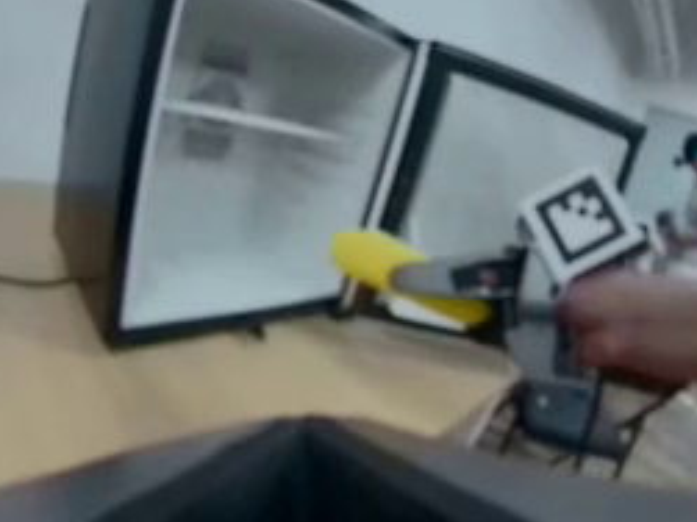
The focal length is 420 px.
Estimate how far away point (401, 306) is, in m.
0.632
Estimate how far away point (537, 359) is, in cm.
27.6
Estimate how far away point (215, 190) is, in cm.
72.1
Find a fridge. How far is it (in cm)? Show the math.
Pixel: (412, 123)
Endpoints: (247, 326), (383, 22)
Apparent span = sqrt((383 - 247)**2 + (326 - 22)**2) = 333 px
Physical span ~ 46.9 cm
Depth = focal length * physical span / apparent span = 420 * 46.9 / 333 = 59.2 cm
